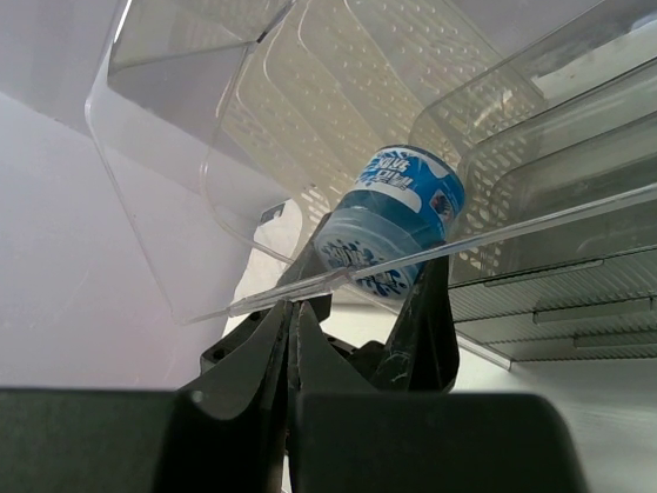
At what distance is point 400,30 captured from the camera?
1.612 ft

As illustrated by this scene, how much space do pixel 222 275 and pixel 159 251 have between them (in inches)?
6.35

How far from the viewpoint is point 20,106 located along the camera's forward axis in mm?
937

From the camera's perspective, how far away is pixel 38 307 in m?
0.89

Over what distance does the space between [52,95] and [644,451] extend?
1100 mm

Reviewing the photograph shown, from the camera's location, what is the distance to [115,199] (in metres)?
1.02

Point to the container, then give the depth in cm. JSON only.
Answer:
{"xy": [390, 220], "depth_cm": 23.7}

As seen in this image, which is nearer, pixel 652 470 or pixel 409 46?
pixel 652 470

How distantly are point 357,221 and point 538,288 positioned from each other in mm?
127

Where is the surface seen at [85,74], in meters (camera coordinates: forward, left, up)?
(0.883, 0.475, 0.335)

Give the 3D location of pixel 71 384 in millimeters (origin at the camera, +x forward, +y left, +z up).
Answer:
(897, 519, -277)

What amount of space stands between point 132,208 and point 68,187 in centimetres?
13.5

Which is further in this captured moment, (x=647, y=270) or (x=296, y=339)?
(x=647, y=270)

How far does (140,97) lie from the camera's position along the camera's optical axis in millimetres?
824

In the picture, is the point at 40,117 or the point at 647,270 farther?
the point at 40,117

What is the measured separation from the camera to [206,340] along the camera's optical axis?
1066 mm

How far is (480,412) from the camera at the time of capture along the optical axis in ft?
0.11

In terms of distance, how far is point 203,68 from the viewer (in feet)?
2.35
